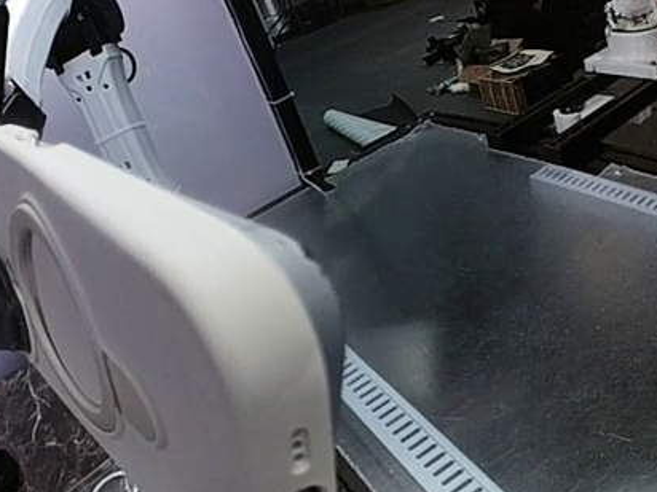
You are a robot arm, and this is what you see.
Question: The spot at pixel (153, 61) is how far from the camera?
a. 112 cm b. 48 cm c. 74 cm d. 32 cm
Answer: c. 74 cm

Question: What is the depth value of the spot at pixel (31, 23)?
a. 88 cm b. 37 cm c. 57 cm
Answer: b. 37 cm

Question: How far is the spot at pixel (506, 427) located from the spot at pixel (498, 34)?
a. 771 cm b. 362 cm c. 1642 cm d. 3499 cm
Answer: b. 362 cm

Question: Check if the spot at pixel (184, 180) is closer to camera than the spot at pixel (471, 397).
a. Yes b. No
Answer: b. No

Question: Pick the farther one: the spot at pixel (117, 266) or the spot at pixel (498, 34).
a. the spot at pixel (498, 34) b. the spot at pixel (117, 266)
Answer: a. the spot at pixel (498, 34)

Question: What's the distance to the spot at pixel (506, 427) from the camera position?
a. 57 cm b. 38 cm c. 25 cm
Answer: b. 38 cm

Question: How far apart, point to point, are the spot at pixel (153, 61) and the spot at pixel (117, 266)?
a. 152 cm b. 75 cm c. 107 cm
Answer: b. 75 cm

